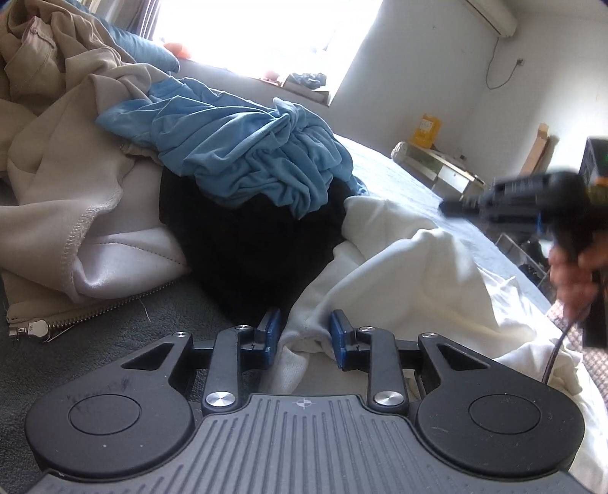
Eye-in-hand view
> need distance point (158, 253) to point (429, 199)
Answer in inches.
approximately 34.0 in
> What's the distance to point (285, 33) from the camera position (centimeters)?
approximately 202.0 cm
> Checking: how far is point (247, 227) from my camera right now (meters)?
approximately 0.193 m
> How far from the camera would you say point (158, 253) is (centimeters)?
approximately 14.9 cm
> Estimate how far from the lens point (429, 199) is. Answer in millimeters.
approximately 847 mm
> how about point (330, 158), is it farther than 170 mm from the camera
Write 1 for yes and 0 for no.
1
